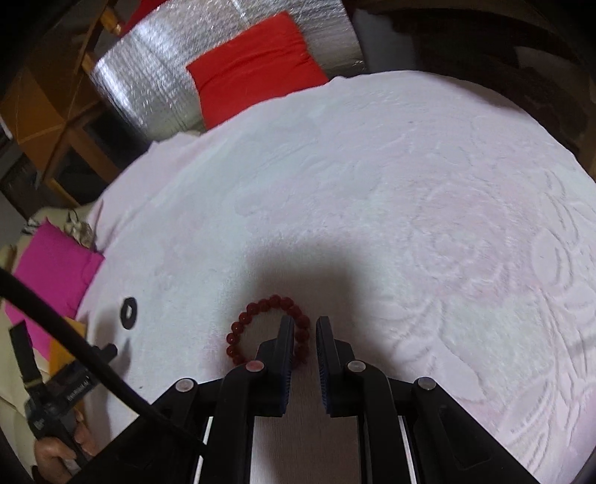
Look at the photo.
Please tell me whether the spot at pixel column 171, row 329 or the spot at pixel column 359, row 367 is farther from the camera. Tell me briefly.

The spot at pixel column 171, row 329 sits farther back.

Can you tell how far the spot at pixel column 282, row 111 is from the camera? Tell me briefly.

Close to 387 millimeters.

Depth reading at the spot at pixel column 322, row 227? Tell me briefly.

Approximately 188 millimeters.

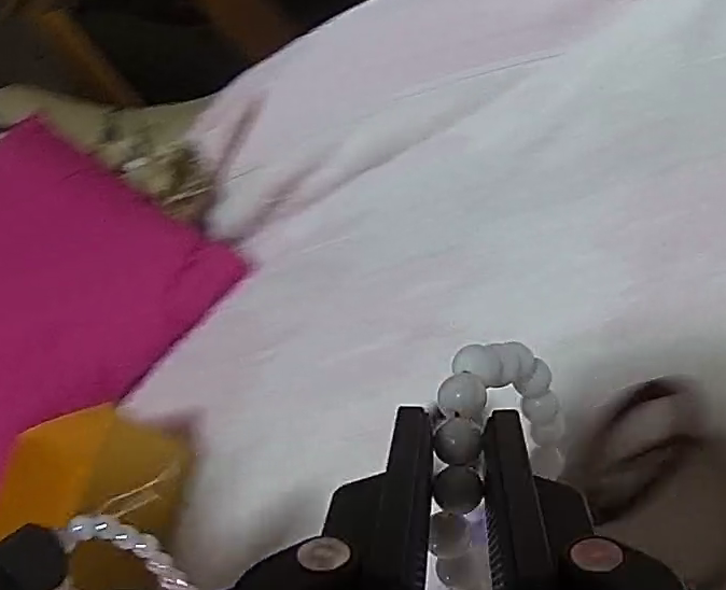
Please tell me whether the spot at pixel column 666, row 440 or the spot at pixel column 367, row 494 is farther from the camera. Tell me briefly.

The spot at pixel column 666, row 440 sits farther back.

Can you tell how far the spot at pixel column 193, row 398 is from the camera? Tell me briefly.

Close to 477 millimeters.

Depth reading at the spot at pixel column 610, row 266? Tell me briefly.

Approximately 284 millimeters.

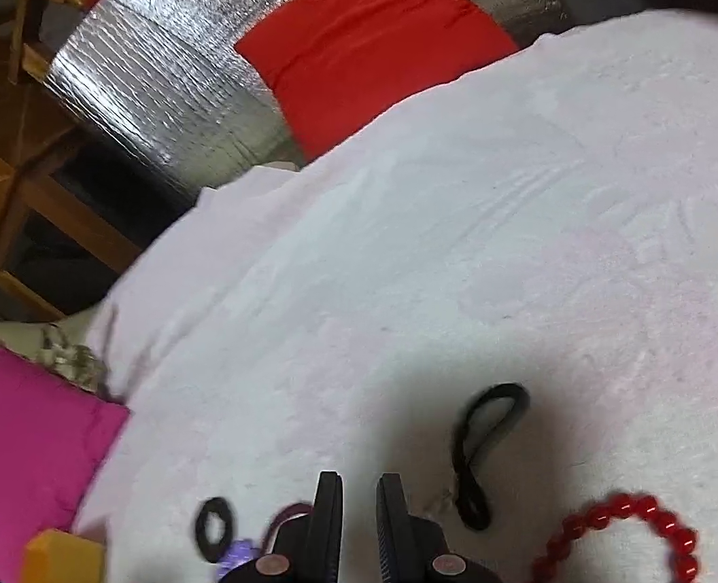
Please tell me whether the spot at pixel column 322, row 291 or the spot at pixel column 664, row 155 is farther from the camera. Tell me briefly.

The spot at pixel column 322, row 291 sits farther back.

Can you tell how far the spot at pixel column 122, row 497 is from the camera? Tell me briefly.

Close to 361 millimeters.

Depth reading at the spot at pixel column 506, row 376? Tell me briefly.

Approximately 180 millimeters.

